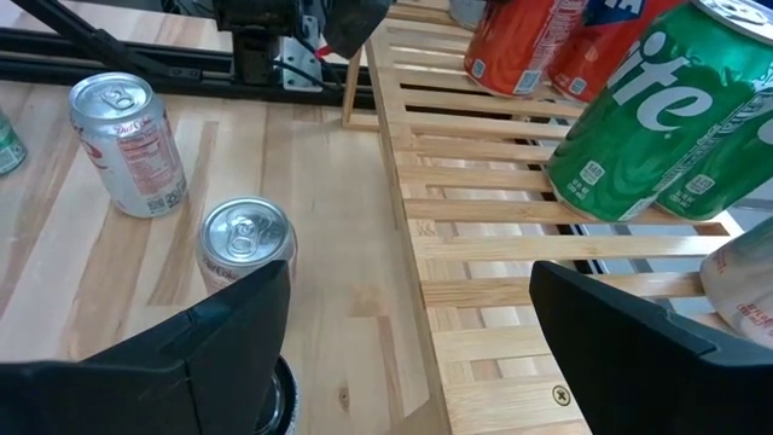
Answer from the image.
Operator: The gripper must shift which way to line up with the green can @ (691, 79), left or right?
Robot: right
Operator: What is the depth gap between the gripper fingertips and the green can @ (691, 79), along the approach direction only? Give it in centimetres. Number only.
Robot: 8.8
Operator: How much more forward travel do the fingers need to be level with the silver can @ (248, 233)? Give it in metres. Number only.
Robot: 0.133
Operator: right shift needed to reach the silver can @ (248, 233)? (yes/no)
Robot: no
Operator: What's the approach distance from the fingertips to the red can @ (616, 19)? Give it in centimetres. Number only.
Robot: 21.5
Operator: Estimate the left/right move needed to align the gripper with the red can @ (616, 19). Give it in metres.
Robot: 0.156 right
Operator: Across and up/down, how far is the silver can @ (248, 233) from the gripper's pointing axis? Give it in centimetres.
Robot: 9.7 left, 4.4 down
